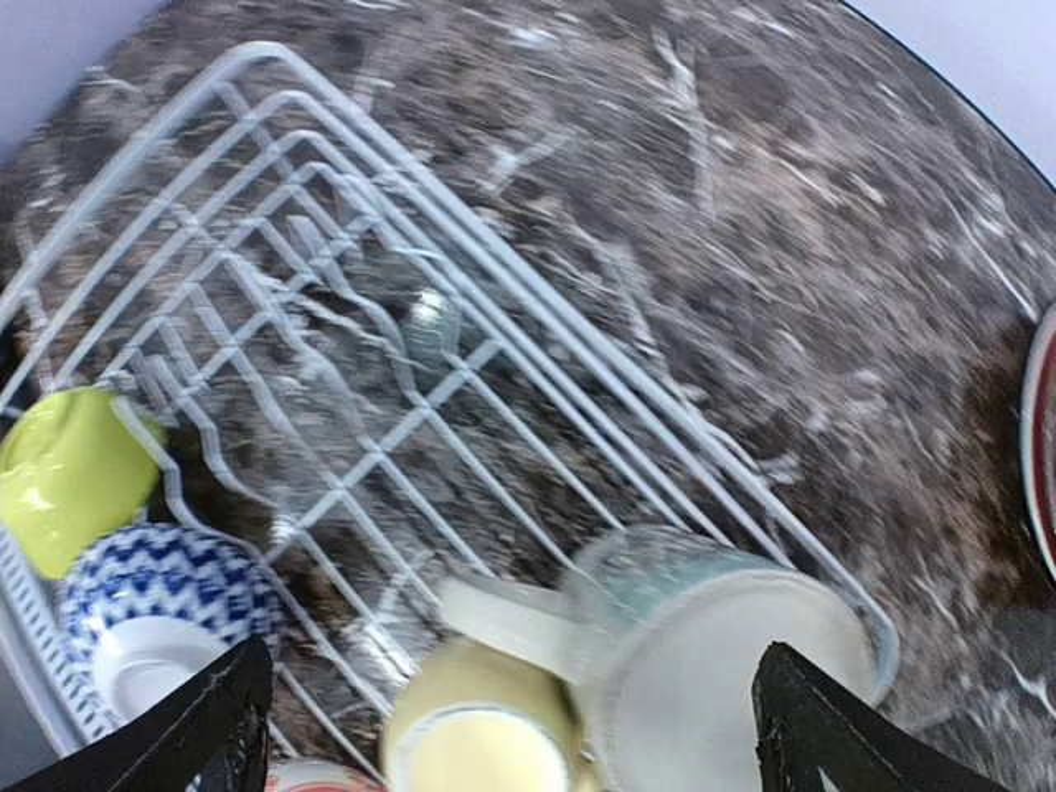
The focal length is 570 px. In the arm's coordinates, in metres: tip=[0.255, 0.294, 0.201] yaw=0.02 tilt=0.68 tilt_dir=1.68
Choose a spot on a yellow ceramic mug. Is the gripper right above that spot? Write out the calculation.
Yellow ceramic mug: pixel (78, 477)
Going straight down, the gripper lands at: (533, 617)
Gap right in the image: about -0.208 m
Gap up in the image: about 0.042 m
Image right, in the arm's axes = (cos(yaw), sin(yaw)) = (cos(0.02), sin(0.02)) = (1.000, 0.020)
Image up, in the arm's axes = (-sin(yaw), cos(yaw)) = (-0.020, 1.000)
Move = gap right * image right + gap up * image up = -0.208 * (1.000, 0.020) + 0.042 * (-0.020, 1.000) = (-0.209, 0.038) m
Goal = tip + move = (0.255, 0.294) + (-0.209, 0.038) = (0.046, 0.332) m
Distance to move = sqrt((-0.209)^2 + 0.038^2) = 0.212 m
Lined up (within 0.02 m)? 0.212 >= 0.02, so no
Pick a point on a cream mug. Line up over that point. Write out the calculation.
Cream mug: pixel (657, 634)
Going straight down, the gripper lands at: (533, 617)
Gap right in the image: about 0.030 m
Gap up in the image: about 0.003 m
Image right, in the arm's axes = (cos(yaw), sin(yaw)) = (cos(0.02), sin(0.02)) = (1.000, 0.020)
Image up, in the arm's axes = (-sin(yaw), cos(yaw)) = (-0.020, 1.000)
Move = gap right * image right + gap up * image up = 0.030 * (1.000, 0.020) + 0.003 * (-0.020, 1.000) = (0.030, 0.004) m
Goal = tip + move = (0.255, 0.294) + (0.030, 0.004) = (0.285, 0.298) m
Distance to move = sqrt(0.030^2 + 0.004^2) = 0.030 m
Lined up before the move (within 0.02 m)? 0.030 >= 0.02, so no
